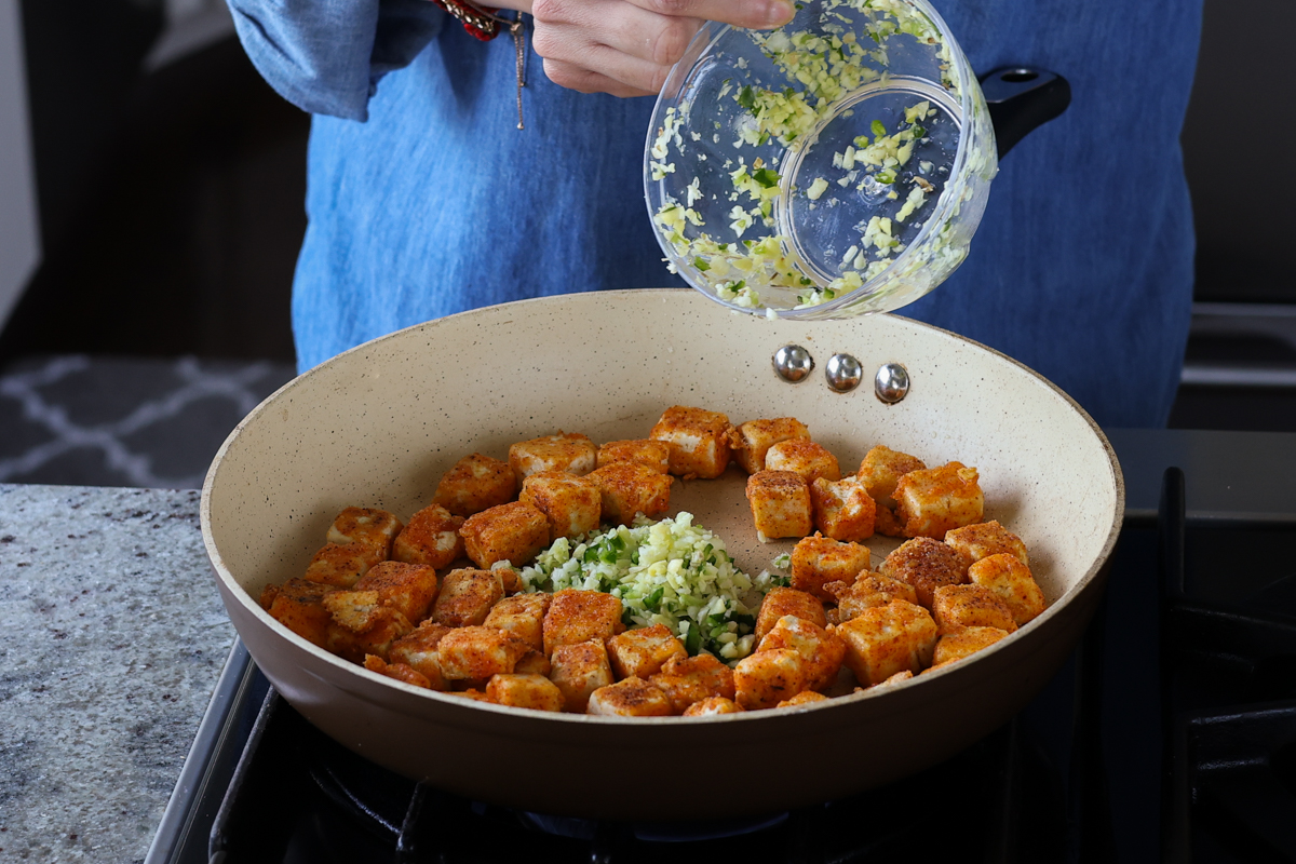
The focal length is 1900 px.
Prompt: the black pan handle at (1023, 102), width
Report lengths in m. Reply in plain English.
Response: The span of the black pan handle at (1023, 102) from edge to edge is 0.03 meters.

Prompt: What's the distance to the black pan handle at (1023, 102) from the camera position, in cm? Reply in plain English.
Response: The z-distance from the camera to the black pan handle at (1023, 102) is 66 centimeters.

